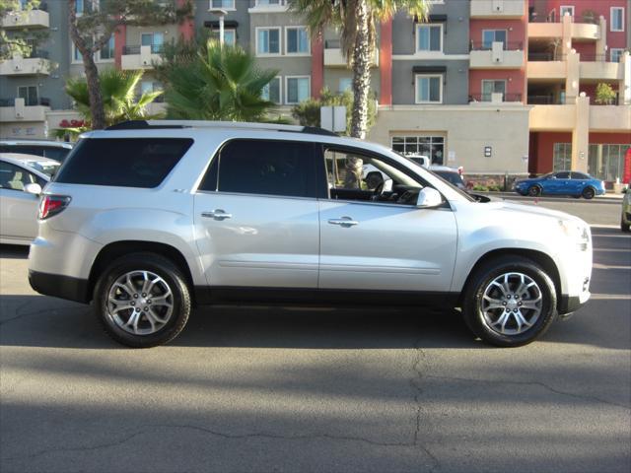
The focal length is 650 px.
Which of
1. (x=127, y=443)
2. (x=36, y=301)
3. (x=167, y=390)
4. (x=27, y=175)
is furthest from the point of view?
(x=27, y=175)

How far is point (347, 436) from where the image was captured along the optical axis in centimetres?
423

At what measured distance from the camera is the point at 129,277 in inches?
233

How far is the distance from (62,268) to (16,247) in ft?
23.7

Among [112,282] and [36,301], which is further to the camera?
[36,301]

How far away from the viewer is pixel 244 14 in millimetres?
42094

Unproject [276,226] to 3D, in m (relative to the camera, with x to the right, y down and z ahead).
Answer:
(-0.35, -0.09, 5.89)

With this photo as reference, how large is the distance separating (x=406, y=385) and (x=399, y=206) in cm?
169

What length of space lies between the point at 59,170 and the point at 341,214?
2733mm

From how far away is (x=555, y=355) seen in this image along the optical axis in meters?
6.00

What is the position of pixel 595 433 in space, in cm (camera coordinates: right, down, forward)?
(188, 132, 434)

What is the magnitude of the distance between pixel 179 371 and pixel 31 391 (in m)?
1.15

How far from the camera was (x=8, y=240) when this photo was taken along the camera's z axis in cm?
1146

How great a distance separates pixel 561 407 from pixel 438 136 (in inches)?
1508

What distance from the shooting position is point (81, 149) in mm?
6172

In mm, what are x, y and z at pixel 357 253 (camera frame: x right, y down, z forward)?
(383, 158, 5914)

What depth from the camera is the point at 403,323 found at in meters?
6.96

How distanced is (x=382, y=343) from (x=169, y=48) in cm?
3516

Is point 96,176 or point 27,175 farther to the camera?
point 27,175

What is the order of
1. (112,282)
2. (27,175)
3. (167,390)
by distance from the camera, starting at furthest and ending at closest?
(27,175)
(112,282)
(167,390)

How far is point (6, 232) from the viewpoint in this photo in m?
11.4

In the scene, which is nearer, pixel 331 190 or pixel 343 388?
pixel 343 388

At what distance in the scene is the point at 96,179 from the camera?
6.06 metres
